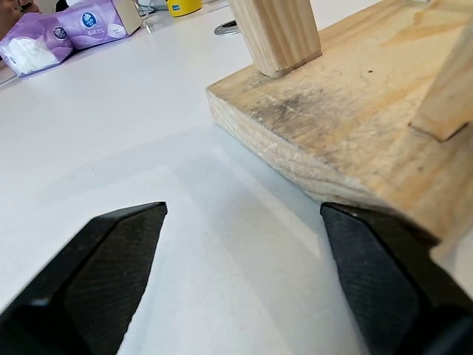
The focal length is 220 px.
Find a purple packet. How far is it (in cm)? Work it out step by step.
Location: (37, 44)
Edge pixels: (12, 69), (58, 22)
Span in the image = sqrt((58 - 12)**2 + (69 - 22)**2) = 66 px
Physical span ~ 12.2 cm
Depth = focal length * physical span / span in the image = 220 * 12.2 / 66 = 40.7 cm
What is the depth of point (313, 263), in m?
0.093
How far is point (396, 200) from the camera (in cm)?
7.6
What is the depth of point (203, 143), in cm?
16.3
